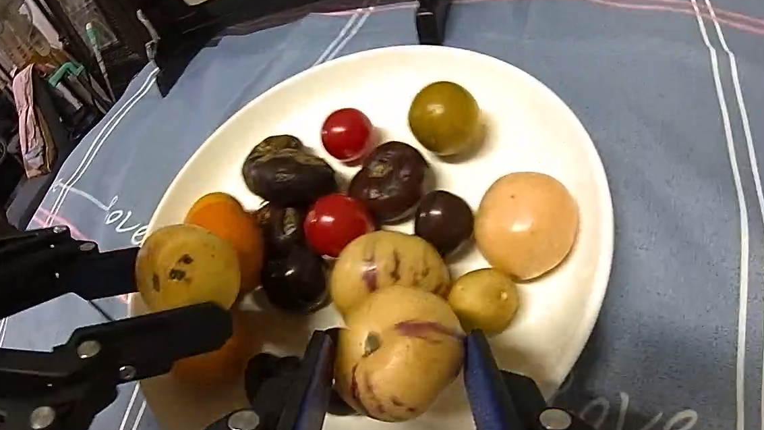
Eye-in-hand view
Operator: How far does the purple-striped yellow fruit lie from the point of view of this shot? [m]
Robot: 0.105 meters
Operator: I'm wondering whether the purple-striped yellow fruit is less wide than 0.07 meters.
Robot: Yep
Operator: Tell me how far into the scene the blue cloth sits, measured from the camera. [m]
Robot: 0.147 meters
